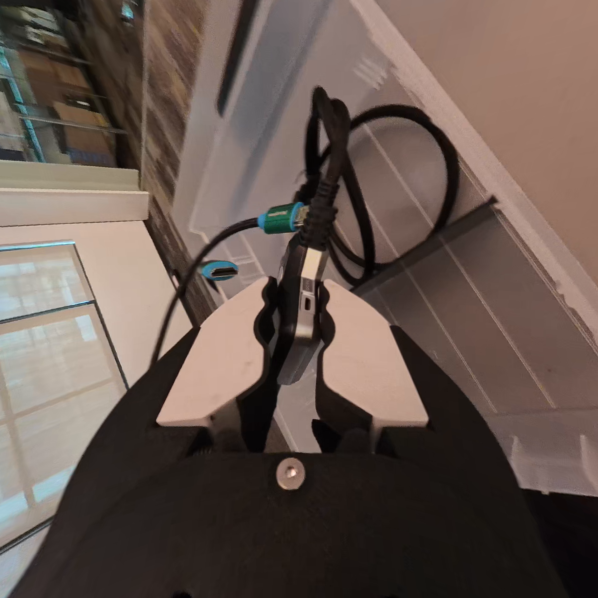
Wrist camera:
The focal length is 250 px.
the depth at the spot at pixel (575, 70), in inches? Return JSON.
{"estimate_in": 5.0}
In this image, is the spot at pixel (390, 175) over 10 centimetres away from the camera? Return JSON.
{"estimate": true}
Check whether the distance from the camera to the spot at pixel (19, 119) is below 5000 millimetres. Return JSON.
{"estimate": true}
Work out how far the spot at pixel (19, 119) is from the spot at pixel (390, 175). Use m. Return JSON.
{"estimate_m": 3.528}
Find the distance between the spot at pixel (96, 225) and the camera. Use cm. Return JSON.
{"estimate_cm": 273.8}
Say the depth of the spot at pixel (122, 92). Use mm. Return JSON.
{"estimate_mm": 2566}
